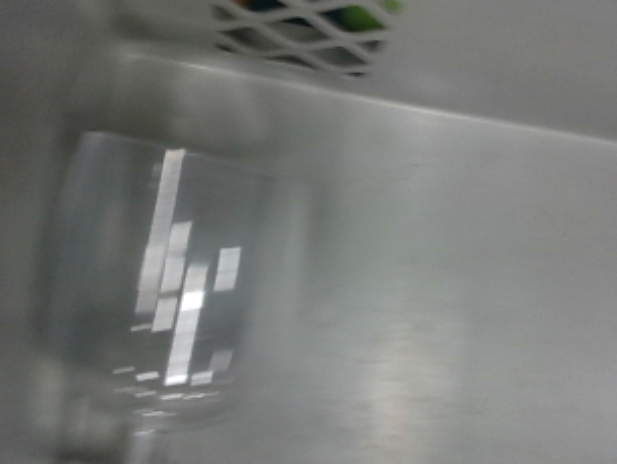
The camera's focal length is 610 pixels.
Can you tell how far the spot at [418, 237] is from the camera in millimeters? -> 275 millimeters
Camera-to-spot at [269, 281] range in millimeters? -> 268 millimeters
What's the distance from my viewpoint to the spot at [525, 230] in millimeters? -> 280 millimeters
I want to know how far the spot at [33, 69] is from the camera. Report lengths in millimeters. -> 189 millimeters
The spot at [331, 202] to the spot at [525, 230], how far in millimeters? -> 89 millimeters
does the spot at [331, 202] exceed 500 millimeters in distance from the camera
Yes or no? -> no
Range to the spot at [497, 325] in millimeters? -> 276 millimeters
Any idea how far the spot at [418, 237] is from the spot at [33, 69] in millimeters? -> 166 millimeters
